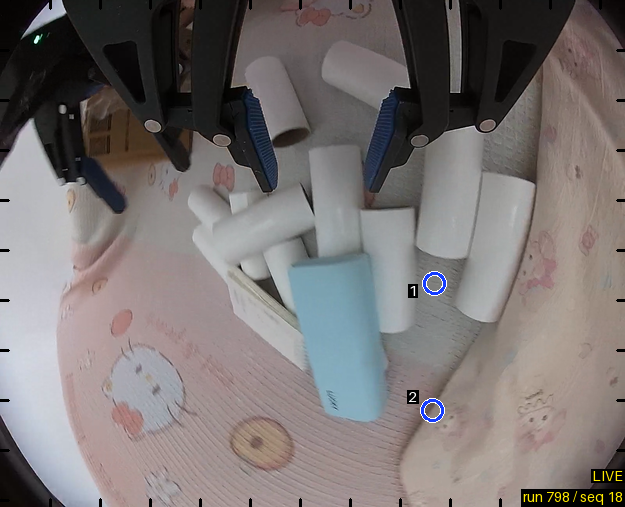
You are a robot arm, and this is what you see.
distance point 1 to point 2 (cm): 11.8
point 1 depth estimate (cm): 18.3
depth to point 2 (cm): 15.7
